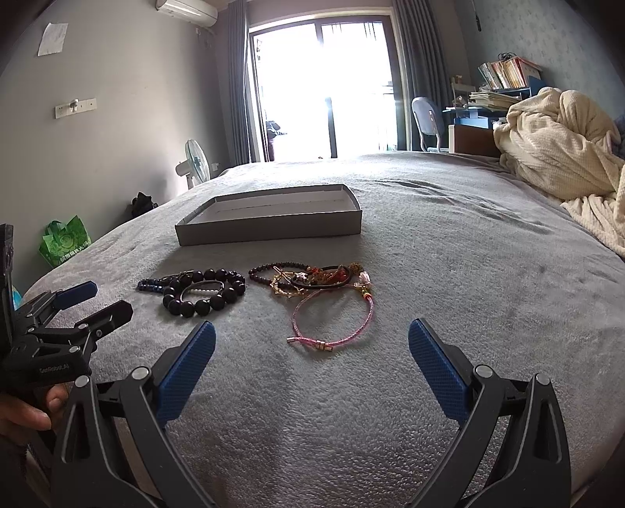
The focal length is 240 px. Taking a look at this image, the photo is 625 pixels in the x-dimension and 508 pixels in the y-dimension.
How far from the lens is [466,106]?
1295 millimetres

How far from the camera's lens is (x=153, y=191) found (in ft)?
5.184

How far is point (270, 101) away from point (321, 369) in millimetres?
3321

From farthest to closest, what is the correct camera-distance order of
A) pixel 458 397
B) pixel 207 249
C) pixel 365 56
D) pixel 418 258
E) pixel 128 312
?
pixel 365 56, pixel 207 249, pixel 418 258, pixel 128 312, pixel 458 397

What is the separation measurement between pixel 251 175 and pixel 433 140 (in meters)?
1.357

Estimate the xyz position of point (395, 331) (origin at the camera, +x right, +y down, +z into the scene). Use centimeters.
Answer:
(6.7, 5.8, 17.2)

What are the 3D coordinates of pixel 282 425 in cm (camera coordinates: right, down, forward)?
(-1.5, 9.4, 10.9)

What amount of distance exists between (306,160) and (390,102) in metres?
1.871

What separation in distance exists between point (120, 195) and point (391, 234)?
177.4cm

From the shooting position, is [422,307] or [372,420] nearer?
[372,420]

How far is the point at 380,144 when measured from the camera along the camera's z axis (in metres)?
2.528

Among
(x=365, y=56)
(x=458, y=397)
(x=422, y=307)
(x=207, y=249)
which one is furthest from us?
(x=365, y=56)

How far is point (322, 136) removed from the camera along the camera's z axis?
8.992 feet

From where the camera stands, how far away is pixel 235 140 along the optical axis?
2427mm

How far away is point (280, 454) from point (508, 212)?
603mm

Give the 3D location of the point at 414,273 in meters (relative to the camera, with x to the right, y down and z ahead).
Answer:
(0.112, 0.018, 0.240)

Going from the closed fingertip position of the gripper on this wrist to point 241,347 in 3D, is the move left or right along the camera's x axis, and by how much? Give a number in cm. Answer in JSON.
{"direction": "left", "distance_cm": 5.2}

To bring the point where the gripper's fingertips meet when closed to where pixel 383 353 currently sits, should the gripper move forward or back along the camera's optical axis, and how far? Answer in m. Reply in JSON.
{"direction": "forward", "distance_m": 0.025}

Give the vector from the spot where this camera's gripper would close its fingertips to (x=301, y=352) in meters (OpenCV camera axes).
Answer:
(-0.007, 0.033, 0.036)

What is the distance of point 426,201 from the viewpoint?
454 mm

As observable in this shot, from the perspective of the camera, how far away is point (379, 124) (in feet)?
7.895

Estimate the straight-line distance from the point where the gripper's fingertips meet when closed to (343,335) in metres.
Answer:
0.059

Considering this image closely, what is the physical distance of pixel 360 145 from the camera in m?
2.603

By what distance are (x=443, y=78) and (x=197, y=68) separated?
2553mm

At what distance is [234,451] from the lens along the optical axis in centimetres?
9.3

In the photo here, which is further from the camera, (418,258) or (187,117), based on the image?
(187,117)
